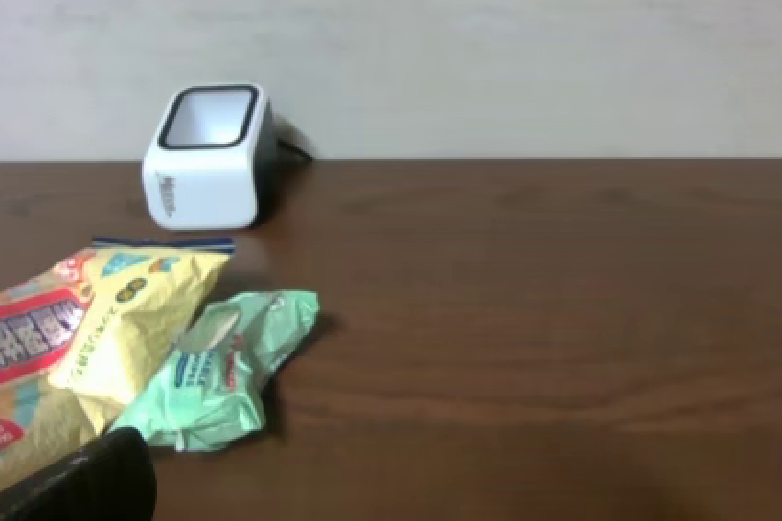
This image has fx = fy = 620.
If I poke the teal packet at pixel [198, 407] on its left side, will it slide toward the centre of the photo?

yes

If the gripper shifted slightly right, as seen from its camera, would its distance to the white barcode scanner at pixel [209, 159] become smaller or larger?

larger

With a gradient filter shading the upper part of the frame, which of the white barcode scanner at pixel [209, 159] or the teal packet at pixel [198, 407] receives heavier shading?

the white barcode scanner

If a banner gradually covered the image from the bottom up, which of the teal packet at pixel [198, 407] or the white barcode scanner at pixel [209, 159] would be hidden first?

the teal packet

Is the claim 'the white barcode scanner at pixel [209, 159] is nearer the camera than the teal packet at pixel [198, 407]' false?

yes

